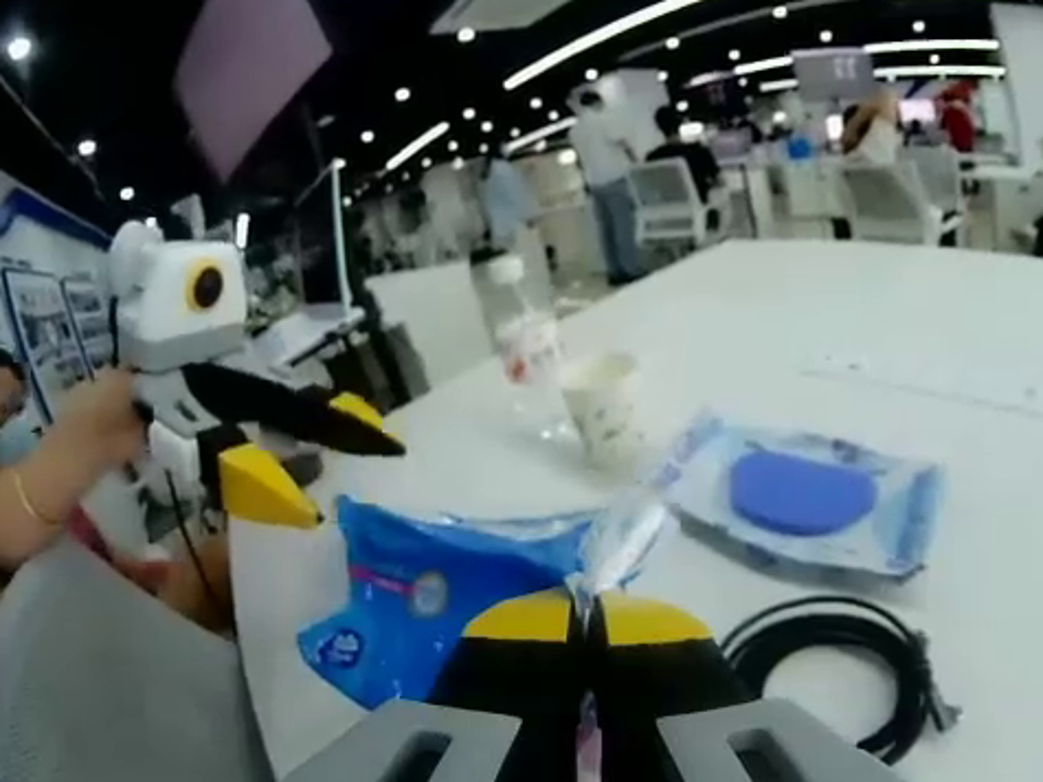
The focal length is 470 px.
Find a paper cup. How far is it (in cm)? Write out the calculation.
Position in the image: (598, 385)
Edges: (597, 357), (608, 466)
Span in pixels = sqrt((608 - 597)^2 + (466 - 357)^2) = 110 px
Actual span ≈ 9.3 cm
Depth = focal length * actual span / span in pixels = 470 * 9.3 / 110 = 39.7 cm
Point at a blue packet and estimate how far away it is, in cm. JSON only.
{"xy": [431, 574], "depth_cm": 15.0}
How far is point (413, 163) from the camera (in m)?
4.544
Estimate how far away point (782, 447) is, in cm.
34.0
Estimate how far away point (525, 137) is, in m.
4.780
